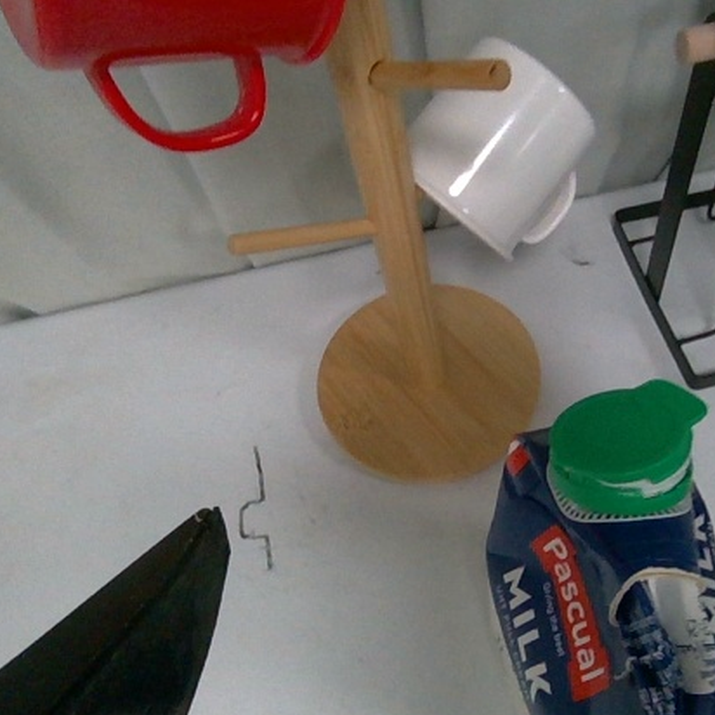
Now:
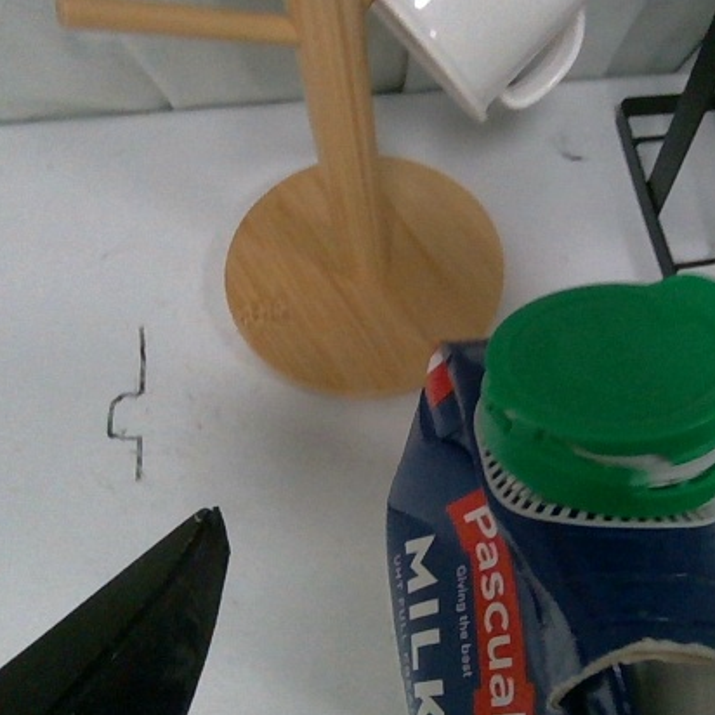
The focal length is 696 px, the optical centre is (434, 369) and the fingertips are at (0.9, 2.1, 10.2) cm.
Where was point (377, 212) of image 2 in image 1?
[436, 335]
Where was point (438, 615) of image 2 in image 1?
[534, 619]
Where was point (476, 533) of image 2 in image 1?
[553, 558]
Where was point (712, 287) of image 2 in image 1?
[666, 385]
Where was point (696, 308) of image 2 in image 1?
[657, 399]
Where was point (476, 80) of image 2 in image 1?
[501, 236]
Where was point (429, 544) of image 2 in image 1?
[521, 572]
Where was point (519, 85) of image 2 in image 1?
[533, 227]
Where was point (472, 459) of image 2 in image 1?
[545, 506]
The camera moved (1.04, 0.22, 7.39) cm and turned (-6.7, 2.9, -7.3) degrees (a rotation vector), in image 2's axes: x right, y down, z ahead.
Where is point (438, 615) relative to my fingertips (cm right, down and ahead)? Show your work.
In image 1: (534, 619)
Lens distortion: small
Corrected for the turn = (534, 619) rotated by (6.7, -2.9, 7.3) degrees = (469, 538)
Parallax in y = 538 - 615 = -77 px
Pixels from centre = 538 - 369 = 169 px
Depth = (focal length · move down - pixels from centre · move ahead) / parallax = (696 · 0.22 - 169 · 7.39) / (-77) = (153.12 - 1248.91) / (-77) = -1095.79 / (-77) = 14.2 cm
Right of the camera = (x - centre x) · depth / focal length = (438 - 434) · 14.2 / 696 = 0.1 cm
Down from the camera = (y - centre y) · depth / focal length = (615 - 369) · 14.2 / 696 = 5.0 cm
From the fingertips = (right, down, depth) - fingertips = (0.1, 5.0, 14.2) - (0.9, 2.1, 10.2) = (-0.8, 2.9, 4.0) cm
Would closing now pinch that exact spot? no
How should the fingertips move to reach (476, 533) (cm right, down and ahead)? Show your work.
In image 1: (553, 558)
Lens distortion: small
Corrected for the turn = (553, 558) rotated by (6.7, -2.9, 7.3) degrees = (496, 483)
Parallax in y = 483 - 533 = -50 px
Pixels from centre = 483 - 369 = 114 px
Depth = (focal length · move down - pixels from centre · move ahead) / parallax = (696 · 0.22 - 114 · 7.39) / (-50) = (153.12 - 842.46) / (-50) = -689.34 / (-50) = 13.8 cm
Right of the camera = (x - centre x) · depth / focal length = (476 - 434) · 13.8 / 696 = 0.8 cm
Down from the camera = (y - centre y) · depth / focal length = (533 - 369) · 13.8 / 696 = 3.3 cm
From the fingertips = (right, down, depth) - fingertips = (0.8, 3.3, 13.8) - (0.9, 2.1, 10.2) = (-0.1, 1.2, 3.6) cm
Would closing now pinch that exact spot? no
